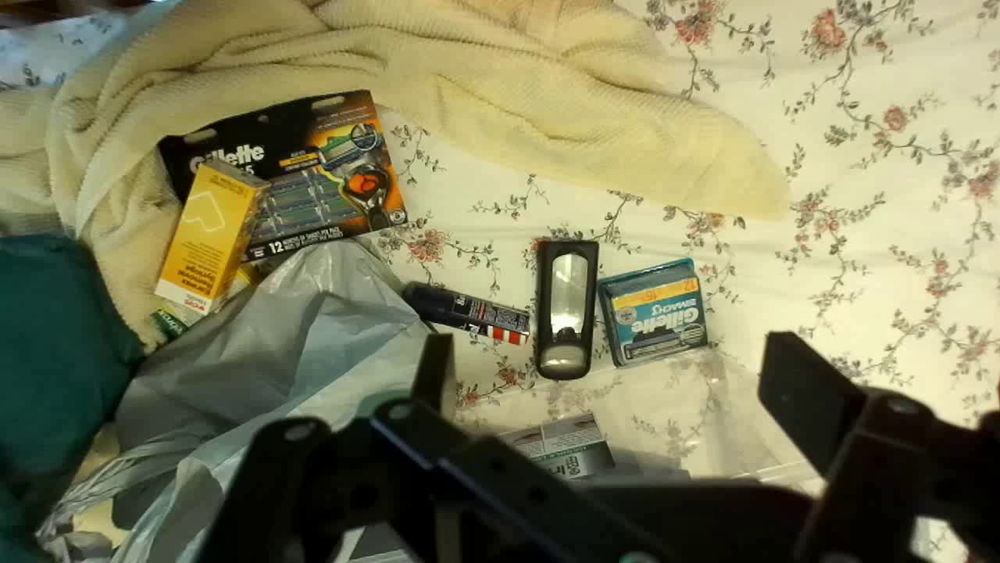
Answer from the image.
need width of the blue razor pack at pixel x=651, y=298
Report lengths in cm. ~9.9 cm
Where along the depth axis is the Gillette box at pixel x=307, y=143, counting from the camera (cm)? ~53.1 cm
